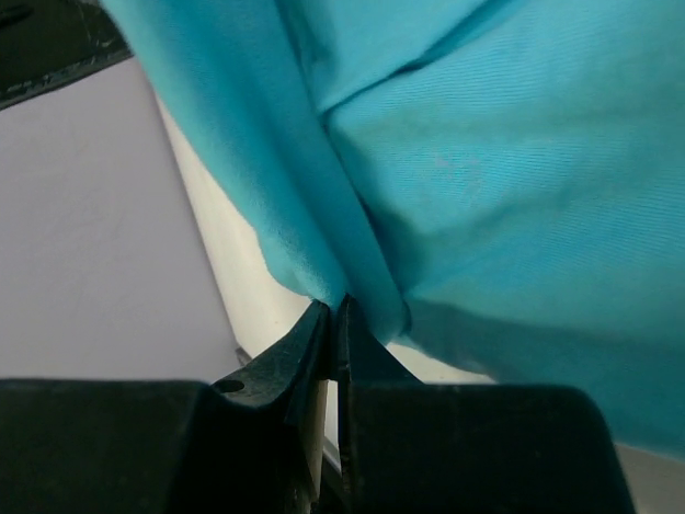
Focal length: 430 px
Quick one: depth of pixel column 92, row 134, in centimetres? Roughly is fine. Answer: 54
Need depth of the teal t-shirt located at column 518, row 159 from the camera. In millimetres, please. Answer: 84
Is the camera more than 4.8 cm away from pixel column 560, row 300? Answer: Yep
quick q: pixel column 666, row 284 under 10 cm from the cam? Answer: Yep
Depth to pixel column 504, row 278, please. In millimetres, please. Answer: 97
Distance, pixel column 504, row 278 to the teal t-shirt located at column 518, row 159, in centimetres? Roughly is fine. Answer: 3
